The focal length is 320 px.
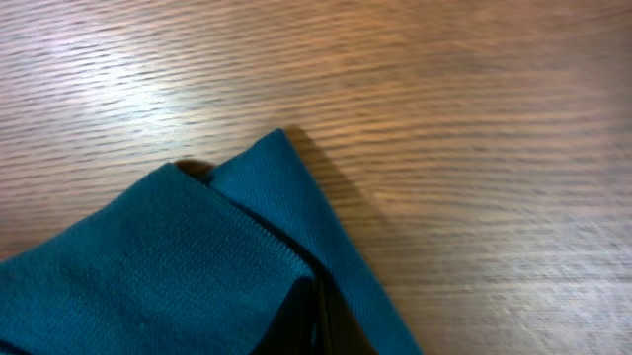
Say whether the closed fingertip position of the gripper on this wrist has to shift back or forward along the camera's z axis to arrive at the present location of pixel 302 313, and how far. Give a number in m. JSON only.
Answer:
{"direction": "back", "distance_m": 0.025}

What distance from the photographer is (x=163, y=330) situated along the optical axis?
119mm

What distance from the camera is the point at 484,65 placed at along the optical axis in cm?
9.4

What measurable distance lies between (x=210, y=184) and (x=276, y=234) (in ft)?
0.093

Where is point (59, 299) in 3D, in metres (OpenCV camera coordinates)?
(-0.088, 0.043, 0.111)

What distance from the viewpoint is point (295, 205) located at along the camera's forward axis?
10.3 centimetres

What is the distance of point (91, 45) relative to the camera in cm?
11.0

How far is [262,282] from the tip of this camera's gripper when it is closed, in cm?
2.5

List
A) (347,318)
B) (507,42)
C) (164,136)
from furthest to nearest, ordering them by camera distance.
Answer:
1. (164,136)
2. (507,42)
3. (347,318)

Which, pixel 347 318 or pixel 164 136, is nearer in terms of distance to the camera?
pixel 347 318

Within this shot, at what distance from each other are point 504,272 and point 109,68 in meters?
0.156

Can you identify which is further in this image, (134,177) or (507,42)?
(134,177)

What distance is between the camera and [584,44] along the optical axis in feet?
0.293

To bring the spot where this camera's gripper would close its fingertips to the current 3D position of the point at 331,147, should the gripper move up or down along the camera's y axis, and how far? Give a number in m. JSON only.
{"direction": "up", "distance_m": 0.045}

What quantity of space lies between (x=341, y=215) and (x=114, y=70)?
0.095 meters

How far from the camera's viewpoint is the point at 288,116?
10.7 centimetres

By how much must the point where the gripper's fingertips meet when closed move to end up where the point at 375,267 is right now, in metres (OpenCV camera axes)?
(0.023, -0.001, 0.023)

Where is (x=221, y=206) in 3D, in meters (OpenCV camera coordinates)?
(-0.031, 0.010, 0.108)

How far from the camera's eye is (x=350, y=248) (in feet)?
0.369

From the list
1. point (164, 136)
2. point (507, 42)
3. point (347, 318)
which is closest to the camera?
point (347, 318)

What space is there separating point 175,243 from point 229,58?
0.215ft

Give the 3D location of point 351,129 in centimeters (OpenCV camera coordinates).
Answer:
(1.3, -1.5, 10.6)

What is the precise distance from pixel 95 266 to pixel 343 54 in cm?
11.2

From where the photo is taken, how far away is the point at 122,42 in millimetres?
108

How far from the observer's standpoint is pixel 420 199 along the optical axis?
0.109 m

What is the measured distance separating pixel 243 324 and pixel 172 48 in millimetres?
102

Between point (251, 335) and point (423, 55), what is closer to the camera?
point (423, 55)
